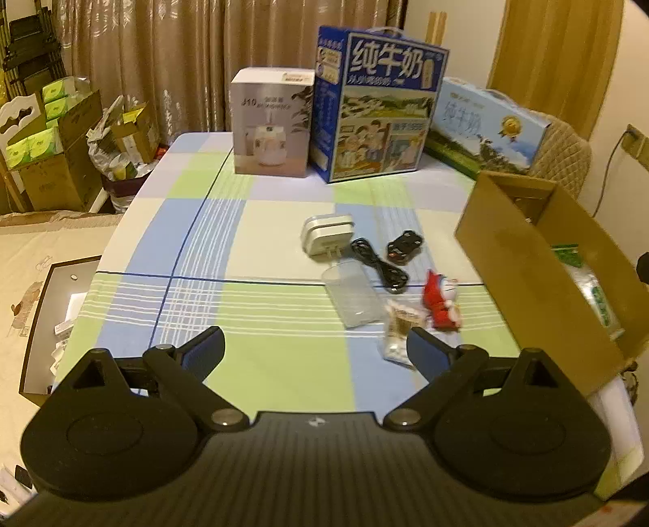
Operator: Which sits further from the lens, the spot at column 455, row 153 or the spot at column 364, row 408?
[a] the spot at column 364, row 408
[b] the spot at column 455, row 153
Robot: b
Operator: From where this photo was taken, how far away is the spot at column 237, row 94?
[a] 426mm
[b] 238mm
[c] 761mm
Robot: a
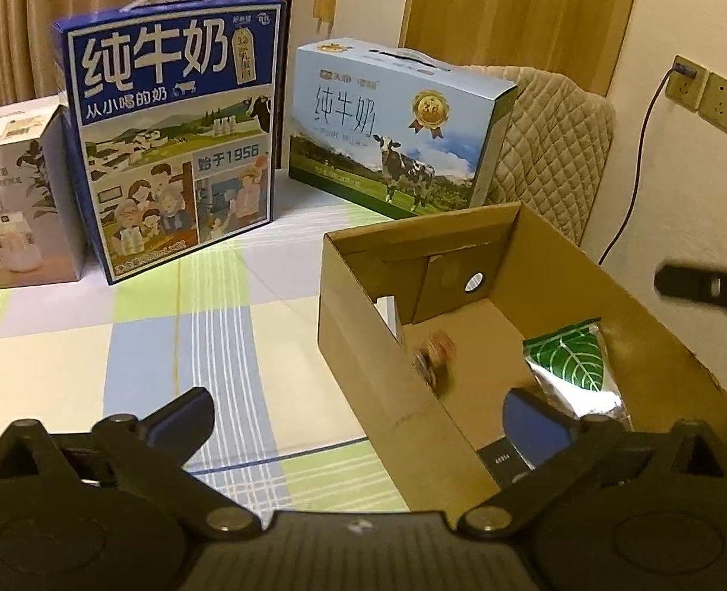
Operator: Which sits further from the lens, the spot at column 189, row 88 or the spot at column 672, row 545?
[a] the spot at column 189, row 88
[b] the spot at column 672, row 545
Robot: a
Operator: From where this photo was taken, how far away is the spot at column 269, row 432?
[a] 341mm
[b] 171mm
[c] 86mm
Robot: a
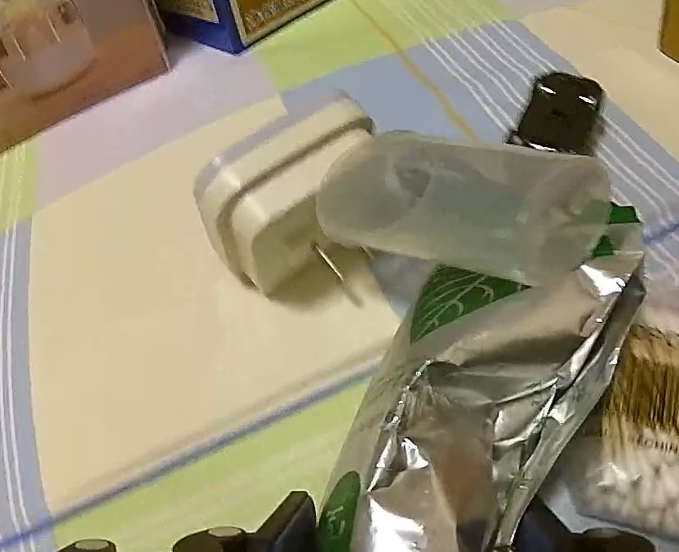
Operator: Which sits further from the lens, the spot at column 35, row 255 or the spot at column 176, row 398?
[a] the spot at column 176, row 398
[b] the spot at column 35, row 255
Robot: b
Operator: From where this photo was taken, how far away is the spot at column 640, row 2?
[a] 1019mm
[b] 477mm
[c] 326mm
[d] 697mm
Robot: c
